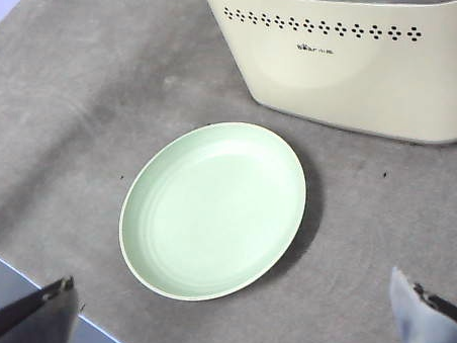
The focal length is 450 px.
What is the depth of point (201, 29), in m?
0.630
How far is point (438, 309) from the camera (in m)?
0.110
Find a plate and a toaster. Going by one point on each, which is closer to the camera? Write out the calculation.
Plate: at (211, 215), depth ≈ 46.8 cm
Toaster: at (388, 48), depth ≈ 33.0 cm
Compare the depths: 33.0 < 46.8
Closer to the camera: toaster
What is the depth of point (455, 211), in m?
0.390
